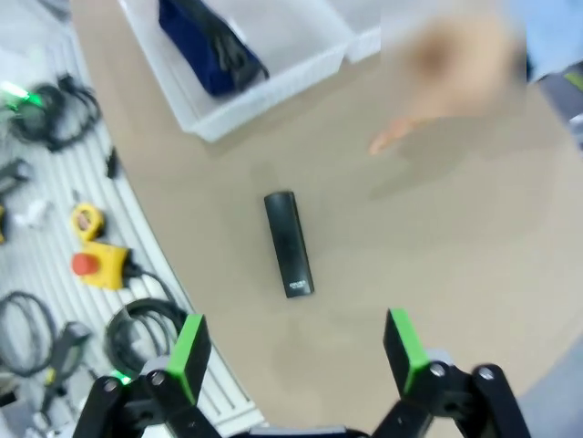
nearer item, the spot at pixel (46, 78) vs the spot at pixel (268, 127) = the spot at pixel (268, 127)
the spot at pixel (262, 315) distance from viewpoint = 14.8 in
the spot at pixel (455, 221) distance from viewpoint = 14.6 in
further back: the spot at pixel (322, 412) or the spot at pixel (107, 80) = the spot at pixel (107, 80)
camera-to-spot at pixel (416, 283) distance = 14.5 in
